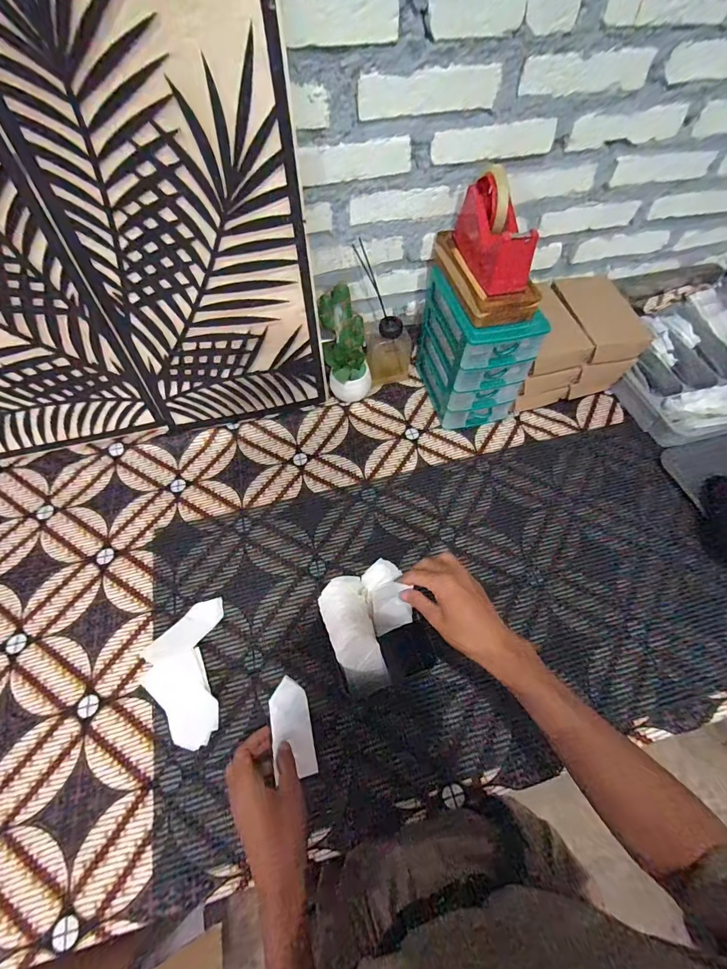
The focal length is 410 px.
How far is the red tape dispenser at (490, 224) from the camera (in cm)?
57.9
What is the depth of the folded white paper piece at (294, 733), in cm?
50.9
